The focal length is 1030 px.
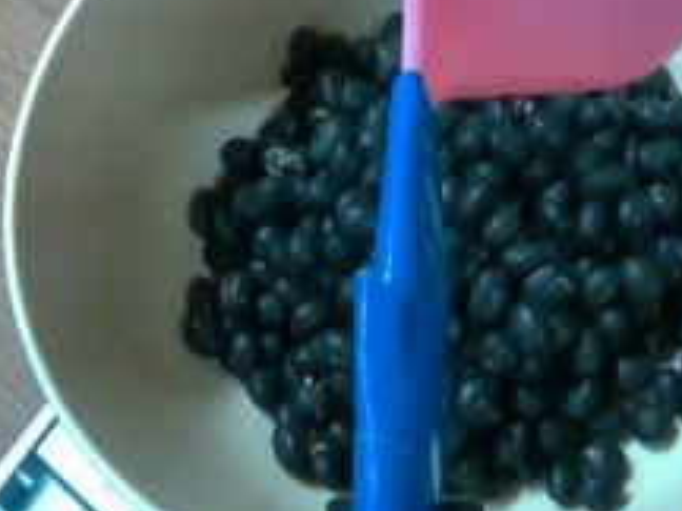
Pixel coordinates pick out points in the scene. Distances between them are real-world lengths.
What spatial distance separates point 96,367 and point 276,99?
0.09 m

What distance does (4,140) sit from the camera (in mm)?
337

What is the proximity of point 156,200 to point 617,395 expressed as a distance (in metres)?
0.11

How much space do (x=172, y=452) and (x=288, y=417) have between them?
1.33 inches

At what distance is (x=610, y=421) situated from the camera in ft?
0.68

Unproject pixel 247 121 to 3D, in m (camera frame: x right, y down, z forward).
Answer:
(-0.022, -0.033, 0.250)

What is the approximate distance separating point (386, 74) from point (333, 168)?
0.03 m

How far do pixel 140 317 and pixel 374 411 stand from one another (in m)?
0.14

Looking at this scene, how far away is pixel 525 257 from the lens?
0.685ft

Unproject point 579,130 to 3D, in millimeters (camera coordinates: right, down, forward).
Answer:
(53, -28, 225)

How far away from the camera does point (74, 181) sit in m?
0.21

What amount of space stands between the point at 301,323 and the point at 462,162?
0.05 meters

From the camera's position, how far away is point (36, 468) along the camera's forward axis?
0.870 ft

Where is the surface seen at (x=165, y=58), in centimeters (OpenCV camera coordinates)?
(-3.8, -4.4, 23.0)

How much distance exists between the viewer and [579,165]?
8.57 inches

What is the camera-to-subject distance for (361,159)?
0.22 metres

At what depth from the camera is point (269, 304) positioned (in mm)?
228

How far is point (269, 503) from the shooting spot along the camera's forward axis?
19.8cm
